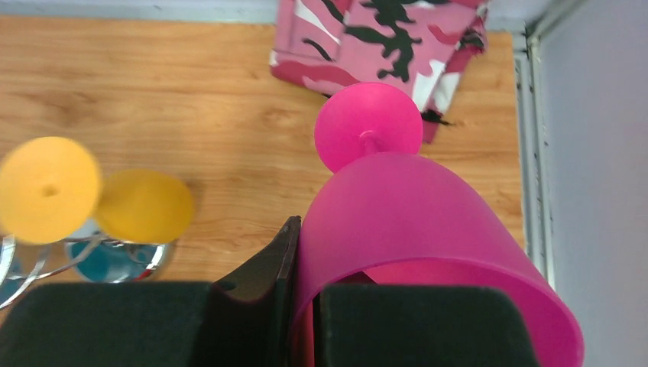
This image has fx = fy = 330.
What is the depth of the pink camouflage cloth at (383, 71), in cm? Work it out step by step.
True span ≈ 26.6 cm
Edges: (271, 71), (464, 71)
Span in the image = 464 - 271 = 193 px
Distance = focal length * true span / span in the image = 330 * 26.6 / 193 = 45.5 cm
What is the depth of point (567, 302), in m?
0.466
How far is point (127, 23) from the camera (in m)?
0.517
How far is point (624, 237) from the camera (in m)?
0.384
